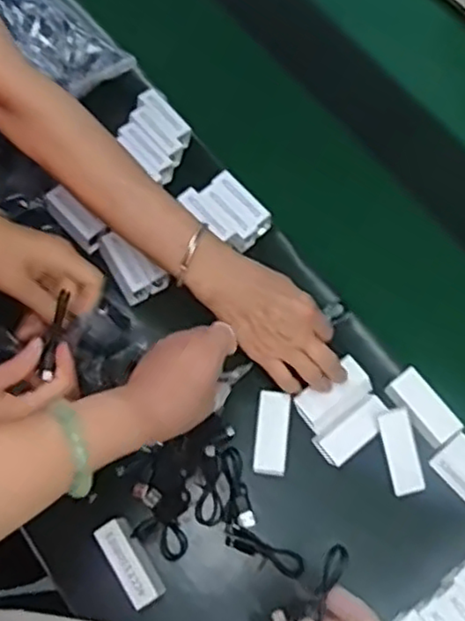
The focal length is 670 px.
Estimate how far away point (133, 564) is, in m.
0.58
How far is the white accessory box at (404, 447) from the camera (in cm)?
63.3
